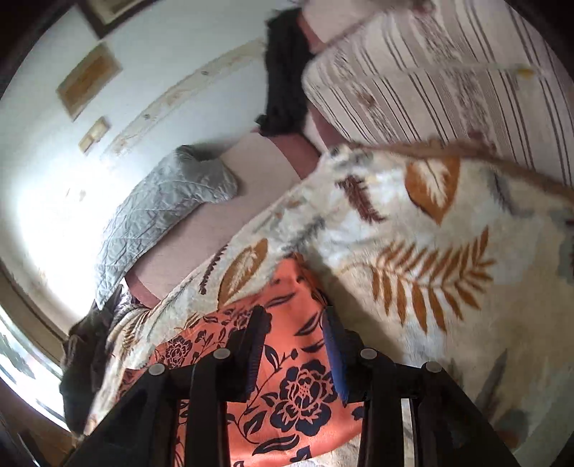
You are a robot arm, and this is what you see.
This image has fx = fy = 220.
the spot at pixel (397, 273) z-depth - 22.9 cm
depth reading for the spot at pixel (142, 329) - 53.2 cm
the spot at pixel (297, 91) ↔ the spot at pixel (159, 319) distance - 77.4 cm
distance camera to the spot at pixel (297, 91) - 53.8 cm
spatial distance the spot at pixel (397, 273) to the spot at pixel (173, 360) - 37.0 cm
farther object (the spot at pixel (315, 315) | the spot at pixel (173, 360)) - the spot at pixel (173, 360)
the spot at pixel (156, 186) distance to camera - 55.2 cm
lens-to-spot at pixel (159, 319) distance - 50.8 cm
